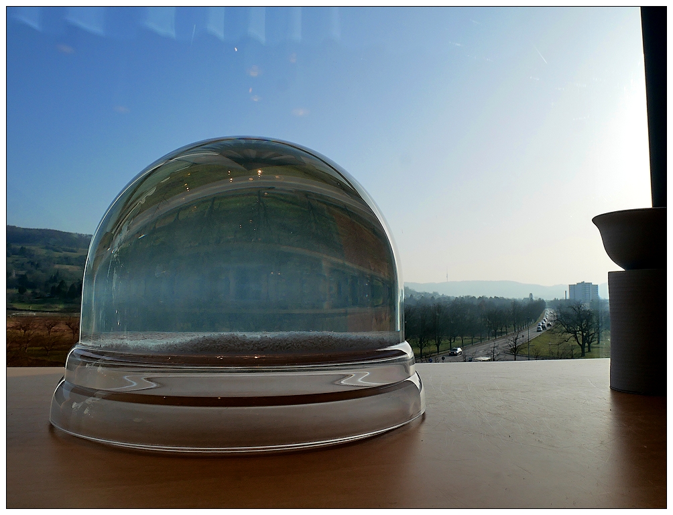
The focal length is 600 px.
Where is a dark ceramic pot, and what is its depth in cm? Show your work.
Position in the image: (635, 237)
Edge pixels: (592, 219), (665, 249)
Apparent size = sqrt((665 - 592)^2 + (249 - 219)^2) = 79 px
Actual size: about 3.3 cm
Depth = focal length * actual size / apparent size = 600 * 3.3 / 79 = 25.1 cm
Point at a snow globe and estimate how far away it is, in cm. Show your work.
Position in the image: (240, 310)
Edge pixels: (71, 350), (397, 272)
Apparent size = sqrt((397 - 71)^2 + (350 - 272)^2) = 335 px
Actual size: about 10.8 cm
Depth = focal length * actual size / apparent size = 600 * 10.8 / 335 = 19.3 cm
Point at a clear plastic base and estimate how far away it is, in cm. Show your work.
Position in the image: (232, 405)
Edge pixels: (52, 405), (424, 402)
Apparent size = sqrt((424 - 52)^2 + (405 - 402)^2) = 372 px
Actual size: about 10.8 cm
Depth = focal length * actual size / apparent size = 600 * 10.8 / 372 = 17.4 cm
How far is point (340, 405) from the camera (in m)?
0.178
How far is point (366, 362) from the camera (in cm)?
18.8
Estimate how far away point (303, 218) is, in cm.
20.3
